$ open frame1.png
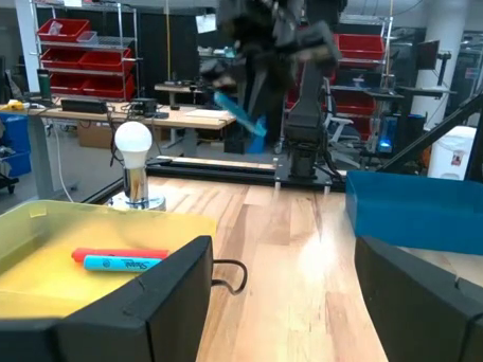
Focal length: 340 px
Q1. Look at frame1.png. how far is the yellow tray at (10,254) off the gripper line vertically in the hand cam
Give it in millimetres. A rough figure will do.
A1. Down 158 mm

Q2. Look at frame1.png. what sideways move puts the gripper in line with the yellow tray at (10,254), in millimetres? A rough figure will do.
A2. Left 315 mm

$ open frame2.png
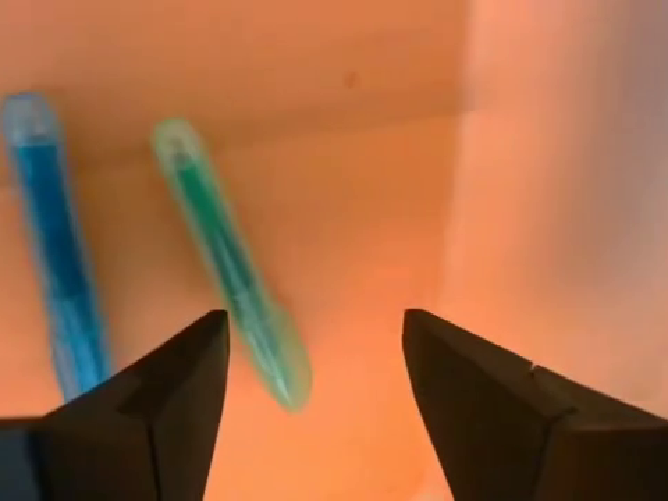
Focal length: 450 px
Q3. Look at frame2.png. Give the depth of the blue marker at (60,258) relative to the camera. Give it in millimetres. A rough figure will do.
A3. ~104 mm

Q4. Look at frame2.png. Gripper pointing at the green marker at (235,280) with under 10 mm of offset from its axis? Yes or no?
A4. No

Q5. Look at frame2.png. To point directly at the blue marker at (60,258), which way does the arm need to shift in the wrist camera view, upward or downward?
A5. Up

